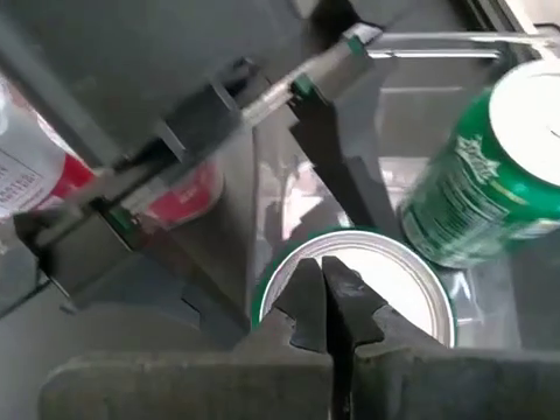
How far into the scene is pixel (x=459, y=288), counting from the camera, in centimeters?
Approximately 22.4 cm

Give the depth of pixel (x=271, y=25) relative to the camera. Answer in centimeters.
Approximately 9.2 cm

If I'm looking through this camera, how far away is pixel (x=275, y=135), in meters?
Approximately 0.260 m

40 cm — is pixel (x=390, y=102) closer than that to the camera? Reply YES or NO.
YES

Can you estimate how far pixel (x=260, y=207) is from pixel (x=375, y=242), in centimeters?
Approximately 13.6 cm

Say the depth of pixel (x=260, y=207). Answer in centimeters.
Approximately 24.7 cm

